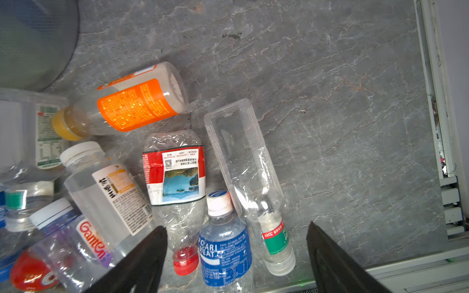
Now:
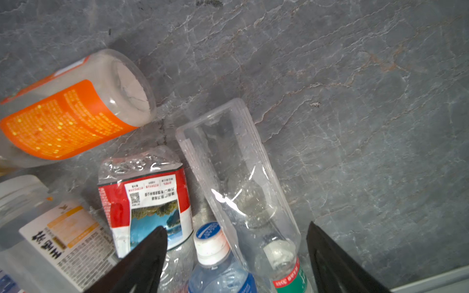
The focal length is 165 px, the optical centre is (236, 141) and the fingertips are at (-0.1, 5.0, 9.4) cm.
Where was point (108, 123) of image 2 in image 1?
[162, 107]
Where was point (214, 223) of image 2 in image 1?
[222, 190]
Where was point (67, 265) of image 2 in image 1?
[118, 204]
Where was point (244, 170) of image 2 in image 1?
[247, 155]
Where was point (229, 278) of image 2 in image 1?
[229, 229]
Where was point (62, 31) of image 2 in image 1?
[130, 48]
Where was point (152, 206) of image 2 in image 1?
[181, 169]
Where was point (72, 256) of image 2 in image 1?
[121, 199]
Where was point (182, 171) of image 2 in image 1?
[202, 149]
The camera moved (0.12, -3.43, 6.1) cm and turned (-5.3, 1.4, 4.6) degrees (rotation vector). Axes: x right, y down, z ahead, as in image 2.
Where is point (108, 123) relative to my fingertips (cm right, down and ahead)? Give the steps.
Same point in image 1: (162, 107)
Lens distortion: small
With the camera's turn undone = (162, 107) rotated by (5.3, -1.4, -4.6) degrees = (152, 97)
Shift in x = 152 - 108 = 44 px
Pixels from centre = 152 - 236 = -84 px
Depth = (focal length × move right - pixels from centre × move ahead) / shift = (165 × 0.12 - (-84) × 6.1) / 44 = (19.8 - (-512.4)) / 44 = 532.2 / 44 = 12.1 cm
Right of the camera ≈ -9.5 cm
Down from the camera ≈ -1.2 cm
Offset = (right, down, depth) - fingertips = (-9.5, -1.2, 12.1) - (-0.1, 5.0, 9.4) = (-9.4, -6.2, 2.7) cm
Between the fingers? no
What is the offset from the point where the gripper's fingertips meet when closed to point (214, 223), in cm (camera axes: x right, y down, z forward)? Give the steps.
Same point in image 1: (222, 190)
Lens distortion: small
With the camera's turn undone = (222, 190) rotated by (5.3, -1.4, -4.6) degrees = (222, 175)
Shift in y = 175 - 223 = -48 px
Pixels from centre = 175 - 141 = 34 px
Depth = (focal length × move down - pixels from centre × move ahead) / shift = (165 × (-3.43) - 34 × 6.1) / (-48) = (-565.95 - 207.4) / (-48) = -773.35 / (-48) = 16.1 cm
Right of the camera ≈ -2.2 cm
Down from the camera ≈ 7.5 cm
Offset = (right, down, depth) - fingertips = (-2.2, 7.5, 16.1) - (-0.1, 5.0, 9.4) = (-2.1, 2.5, 6.7) cm
Between the fingers? no
